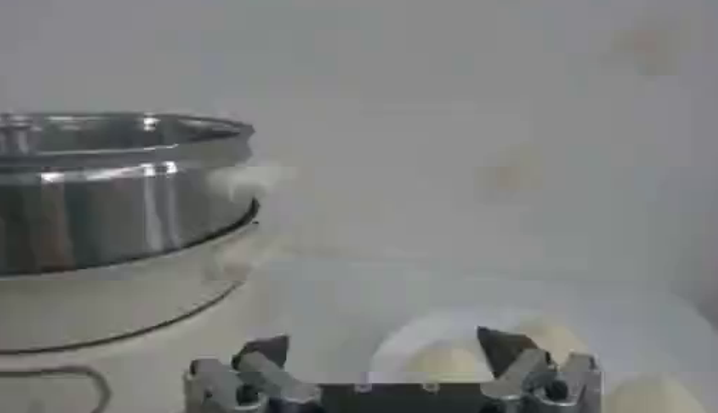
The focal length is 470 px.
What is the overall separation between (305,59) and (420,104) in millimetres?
176

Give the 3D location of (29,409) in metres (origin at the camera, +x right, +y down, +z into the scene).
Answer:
(-0.224, 0.138, 0.307)

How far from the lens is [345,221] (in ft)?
2.34

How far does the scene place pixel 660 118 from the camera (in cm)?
59.7

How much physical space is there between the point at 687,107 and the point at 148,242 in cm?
64.2

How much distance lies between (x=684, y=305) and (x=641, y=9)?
0.37 metres

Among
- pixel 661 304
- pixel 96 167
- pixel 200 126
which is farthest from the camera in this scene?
pixel 661 304

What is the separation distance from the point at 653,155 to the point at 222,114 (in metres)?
0.61

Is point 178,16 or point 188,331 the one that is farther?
point 178,16

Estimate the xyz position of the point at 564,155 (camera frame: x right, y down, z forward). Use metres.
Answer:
(0.280, -0.068, 0.631)

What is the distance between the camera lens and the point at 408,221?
0.70m

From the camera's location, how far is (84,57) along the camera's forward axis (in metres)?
0.74

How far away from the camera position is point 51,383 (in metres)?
0.30

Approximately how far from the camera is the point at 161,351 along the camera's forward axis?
0.33m

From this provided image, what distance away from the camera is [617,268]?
2.147 feet

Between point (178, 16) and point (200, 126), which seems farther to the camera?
point (178, 16)

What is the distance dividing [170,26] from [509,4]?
48.1 centimetres

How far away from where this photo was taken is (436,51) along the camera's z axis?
2.059ft

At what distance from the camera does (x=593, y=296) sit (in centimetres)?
58.1

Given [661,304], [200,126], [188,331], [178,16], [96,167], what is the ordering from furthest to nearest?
[178,16], [661,304], [200,126], [188,331], [96,167]

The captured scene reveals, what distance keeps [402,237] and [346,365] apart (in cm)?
28.8

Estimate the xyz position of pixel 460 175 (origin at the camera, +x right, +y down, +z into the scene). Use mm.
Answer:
(145, -43, 664)

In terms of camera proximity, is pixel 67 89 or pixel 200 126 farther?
pixel 67 89
